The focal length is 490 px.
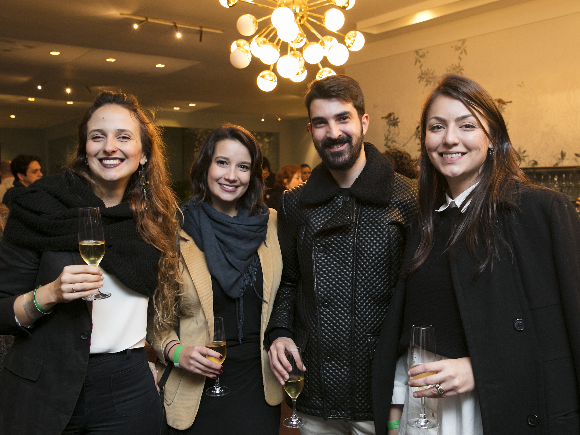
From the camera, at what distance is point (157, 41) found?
656 centimetres

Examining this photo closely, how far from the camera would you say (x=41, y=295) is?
1.43 meters

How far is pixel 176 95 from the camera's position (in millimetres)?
10928

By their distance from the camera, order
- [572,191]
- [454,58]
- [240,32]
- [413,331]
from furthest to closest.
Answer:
[454,58], [572,191], [240,32], [413,331]

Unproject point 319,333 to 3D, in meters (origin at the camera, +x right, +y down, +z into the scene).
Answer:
(0.11, 0.43, 1.81)

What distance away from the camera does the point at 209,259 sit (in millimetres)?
1900

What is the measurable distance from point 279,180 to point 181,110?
796 cm

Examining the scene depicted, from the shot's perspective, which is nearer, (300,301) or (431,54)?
(300,301)

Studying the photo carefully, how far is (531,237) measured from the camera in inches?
53.7

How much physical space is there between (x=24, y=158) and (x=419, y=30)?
15.4 feet

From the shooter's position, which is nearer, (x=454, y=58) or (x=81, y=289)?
(x=81, y=289)

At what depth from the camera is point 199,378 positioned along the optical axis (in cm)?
184

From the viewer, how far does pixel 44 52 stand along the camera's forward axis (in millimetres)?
7043

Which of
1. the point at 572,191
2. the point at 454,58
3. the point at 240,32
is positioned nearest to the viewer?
the point at 240,32

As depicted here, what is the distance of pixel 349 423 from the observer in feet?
5.99

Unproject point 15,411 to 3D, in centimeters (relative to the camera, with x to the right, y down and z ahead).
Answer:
(-82, 58, 147)

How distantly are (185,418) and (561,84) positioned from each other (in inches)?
175

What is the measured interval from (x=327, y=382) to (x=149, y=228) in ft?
2.80

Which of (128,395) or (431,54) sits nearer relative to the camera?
(128,395)

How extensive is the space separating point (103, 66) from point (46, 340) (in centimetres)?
737

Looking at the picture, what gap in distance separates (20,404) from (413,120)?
5.11m

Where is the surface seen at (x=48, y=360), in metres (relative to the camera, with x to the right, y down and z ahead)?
(-0.73, 0.43, 1.48)

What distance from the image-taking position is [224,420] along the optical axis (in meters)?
1.83
